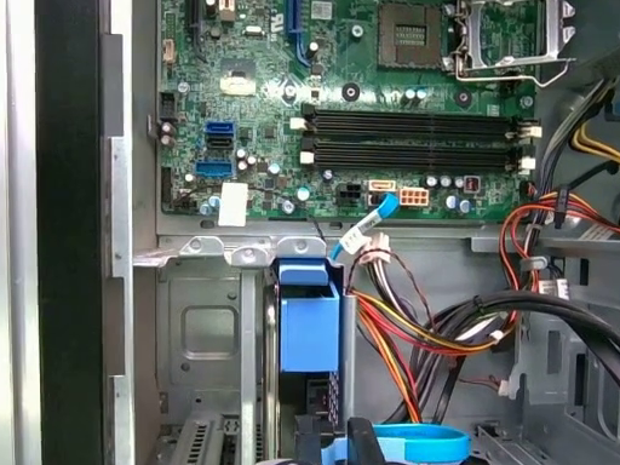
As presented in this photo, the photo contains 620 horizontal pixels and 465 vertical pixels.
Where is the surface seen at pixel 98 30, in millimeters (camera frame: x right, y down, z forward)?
(-63, -60, 144)

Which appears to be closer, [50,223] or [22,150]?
[50,223]

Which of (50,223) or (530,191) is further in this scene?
(530,191)

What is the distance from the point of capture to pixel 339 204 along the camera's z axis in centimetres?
30.7

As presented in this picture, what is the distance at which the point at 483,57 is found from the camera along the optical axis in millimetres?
315

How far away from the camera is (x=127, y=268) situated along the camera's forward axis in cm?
15.1

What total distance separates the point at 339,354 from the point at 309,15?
0.224 m

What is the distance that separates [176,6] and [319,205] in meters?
0.150

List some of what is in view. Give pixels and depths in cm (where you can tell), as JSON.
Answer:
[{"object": "looped blue cable", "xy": [423, 443]}, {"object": "disk", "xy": [309, 319], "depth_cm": 16.7}]

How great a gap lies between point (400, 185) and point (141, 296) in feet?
0.562

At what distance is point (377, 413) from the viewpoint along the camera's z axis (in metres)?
0.325

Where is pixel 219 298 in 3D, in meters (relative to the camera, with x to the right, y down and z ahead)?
(-0.060, 0.044, 0.314)

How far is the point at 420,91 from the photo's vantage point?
0.313 m

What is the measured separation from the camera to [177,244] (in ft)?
1.003

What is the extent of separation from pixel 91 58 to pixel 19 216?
0.208 m

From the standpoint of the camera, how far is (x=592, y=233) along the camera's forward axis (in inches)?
11.40

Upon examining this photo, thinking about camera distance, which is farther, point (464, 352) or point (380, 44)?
point (380, 44)

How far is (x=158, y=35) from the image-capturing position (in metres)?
0.296
